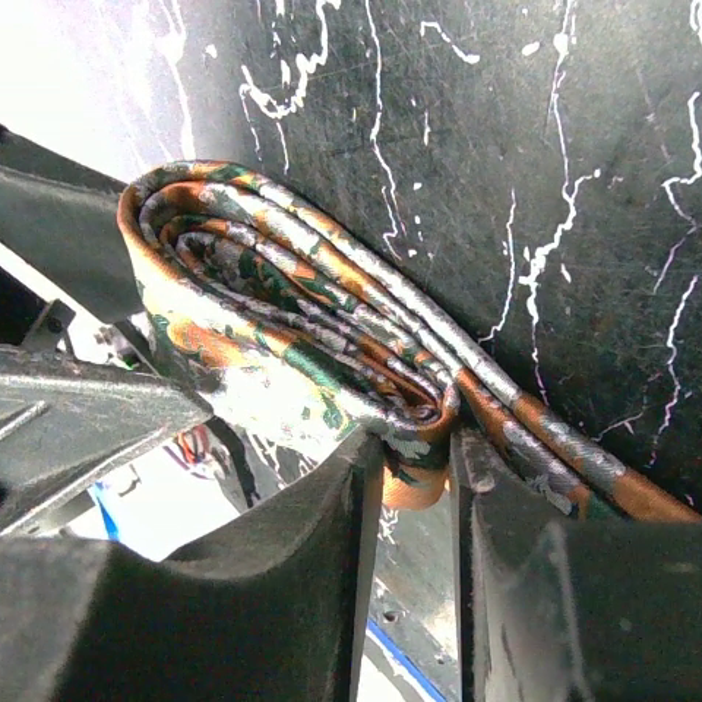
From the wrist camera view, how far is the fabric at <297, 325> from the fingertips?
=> 1.5 inches, roughly.
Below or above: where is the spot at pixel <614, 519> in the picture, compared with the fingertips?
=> The spot at pixel <614, 519> appears below the fingertips in the picture.
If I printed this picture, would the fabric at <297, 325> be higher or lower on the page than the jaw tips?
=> In the picture, the fabric at <297, 325> appears higher than the jaw tips.
